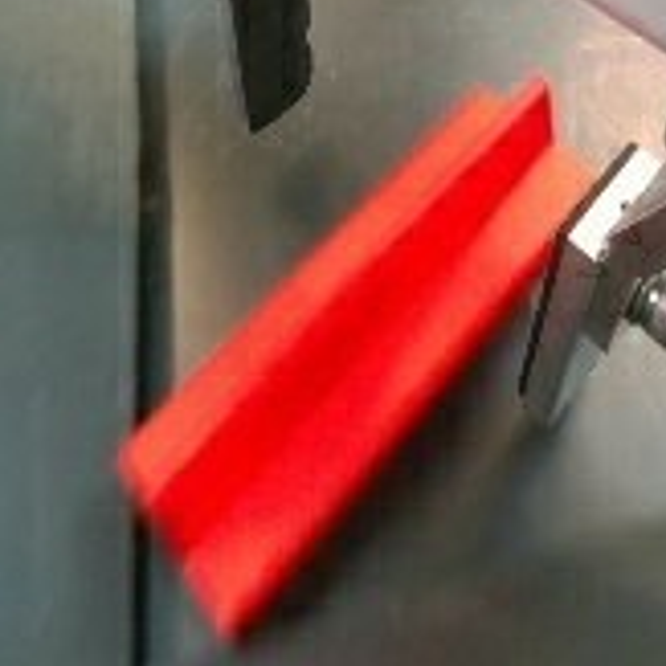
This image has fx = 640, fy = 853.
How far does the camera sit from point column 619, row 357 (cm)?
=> 13.8 cm.
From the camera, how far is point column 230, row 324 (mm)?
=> 156 mm.
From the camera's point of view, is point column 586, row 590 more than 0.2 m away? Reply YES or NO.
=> NO.
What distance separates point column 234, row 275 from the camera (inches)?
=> 6.4 in.
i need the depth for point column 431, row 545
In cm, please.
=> 12.5 cm.
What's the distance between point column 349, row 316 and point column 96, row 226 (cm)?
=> 7.0 cm.
